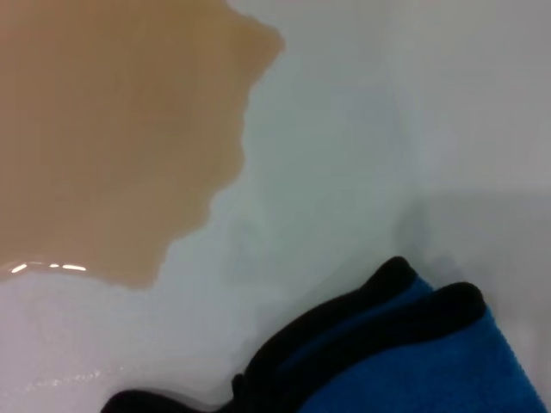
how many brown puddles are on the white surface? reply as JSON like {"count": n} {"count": 1}
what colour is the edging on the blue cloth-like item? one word Black
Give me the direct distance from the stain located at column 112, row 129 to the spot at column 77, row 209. Best guess: 33 mm.
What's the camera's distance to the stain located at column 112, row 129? The camera is 200 mm from the stain located at column 112, row 129.
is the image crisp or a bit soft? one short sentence The image is a bit soft and grainy.
